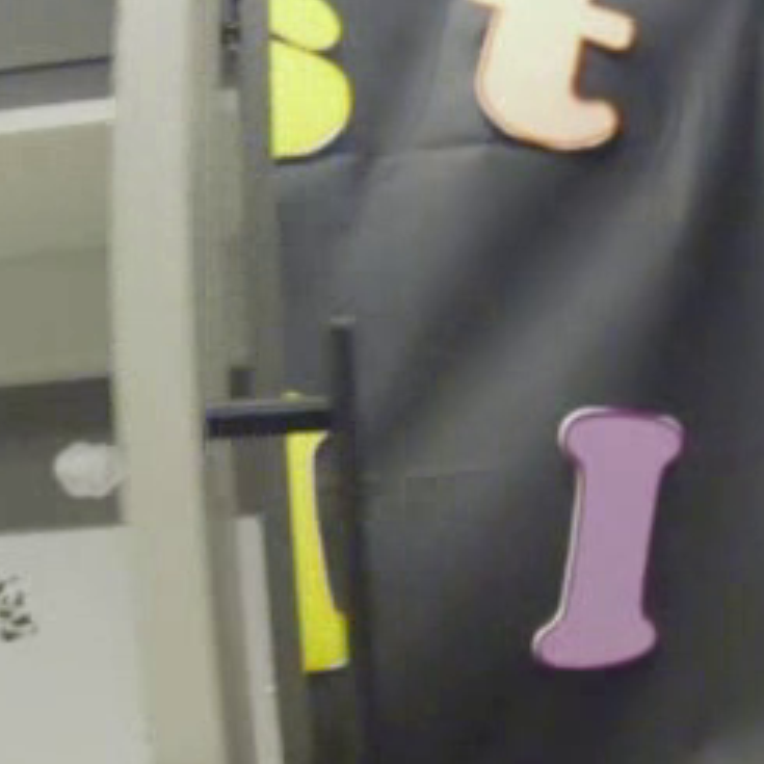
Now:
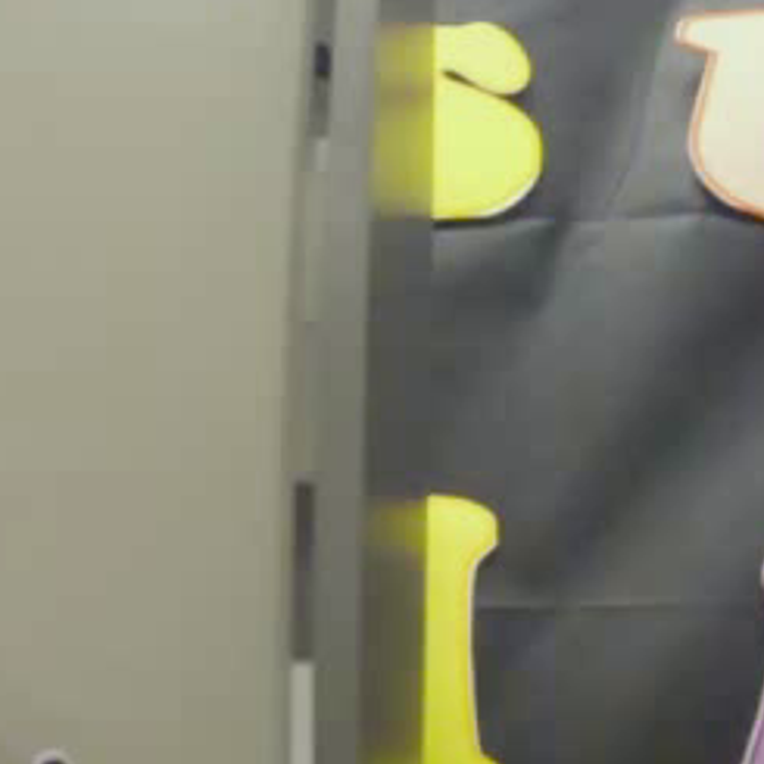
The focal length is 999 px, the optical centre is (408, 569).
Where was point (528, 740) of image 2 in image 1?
[372, 594]
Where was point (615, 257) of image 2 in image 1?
[416, 183]
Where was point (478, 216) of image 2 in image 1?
[301, 154]
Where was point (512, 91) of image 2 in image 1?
[325, 48]
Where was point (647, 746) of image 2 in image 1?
[476, 594]
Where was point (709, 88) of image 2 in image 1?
[493, 38]
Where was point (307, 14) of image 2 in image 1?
[215, 7]
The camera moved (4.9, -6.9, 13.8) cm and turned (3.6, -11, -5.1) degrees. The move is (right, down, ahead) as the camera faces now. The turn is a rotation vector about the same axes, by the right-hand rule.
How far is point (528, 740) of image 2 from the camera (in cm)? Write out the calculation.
Same point in image 1: (372, 594)
Lens distortion: too large to triangulate
Depth: about 83.8 cm
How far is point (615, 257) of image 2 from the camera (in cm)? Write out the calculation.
Same point in image 1: (416, 183)
Lens distortion: too large to triangulate
Depth: about 82.9 cm
